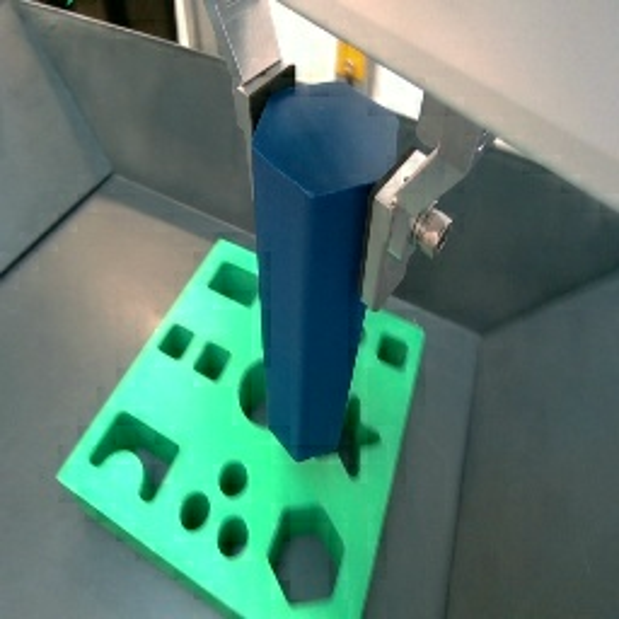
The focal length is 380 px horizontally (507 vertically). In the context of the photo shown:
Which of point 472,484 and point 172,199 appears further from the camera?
point 172,199

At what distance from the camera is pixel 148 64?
453 millimetres

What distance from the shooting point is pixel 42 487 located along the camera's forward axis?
32.3cm

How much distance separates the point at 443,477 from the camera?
34.0cm

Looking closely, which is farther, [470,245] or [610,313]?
[470,245]

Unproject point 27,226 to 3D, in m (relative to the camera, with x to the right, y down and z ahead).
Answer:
(-0.346, -0.079, 0.471)

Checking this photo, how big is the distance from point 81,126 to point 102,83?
0.234 ft

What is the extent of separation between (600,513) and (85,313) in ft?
1.588

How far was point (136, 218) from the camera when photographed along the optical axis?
0.512 metres

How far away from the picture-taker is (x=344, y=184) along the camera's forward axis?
4.86 inches

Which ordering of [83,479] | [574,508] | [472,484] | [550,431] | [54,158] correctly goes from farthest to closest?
[54,158] > [472,484] > [550,431] > [83,479] > [574,508]

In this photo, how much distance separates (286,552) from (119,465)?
0.139m

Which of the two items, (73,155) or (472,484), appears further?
(73,155)

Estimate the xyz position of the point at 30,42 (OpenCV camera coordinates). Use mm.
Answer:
(-366, -269, 503)

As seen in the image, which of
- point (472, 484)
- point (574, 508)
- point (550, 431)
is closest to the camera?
point (574, 508)

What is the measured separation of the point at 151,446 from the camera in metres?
0.325

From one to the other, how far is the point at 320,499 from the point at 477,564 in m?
0.126

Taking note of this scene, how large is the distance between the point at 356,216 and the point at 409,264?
1.023 feet

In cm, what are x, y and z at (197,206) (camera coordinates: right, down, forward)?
(-14.7, -10.7, 52.5)

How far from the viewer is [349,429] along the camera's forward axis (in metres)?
0.342

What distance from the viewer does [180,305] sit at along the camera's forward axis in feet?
1.206

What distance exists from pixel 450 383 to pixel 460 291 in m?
0.078

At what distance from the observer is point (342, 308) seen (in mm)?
155
